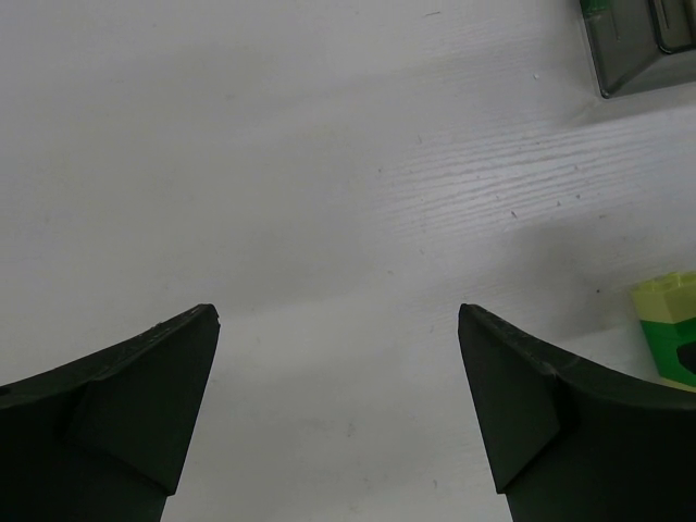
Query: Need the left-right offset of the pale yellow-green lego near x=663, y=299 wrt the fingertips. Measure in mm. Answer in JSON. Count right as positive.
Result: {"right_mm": 186}
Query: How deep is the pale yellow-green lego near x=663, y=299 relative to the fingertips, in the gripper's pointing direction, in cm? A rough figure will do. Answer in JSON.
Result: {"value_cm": 6}
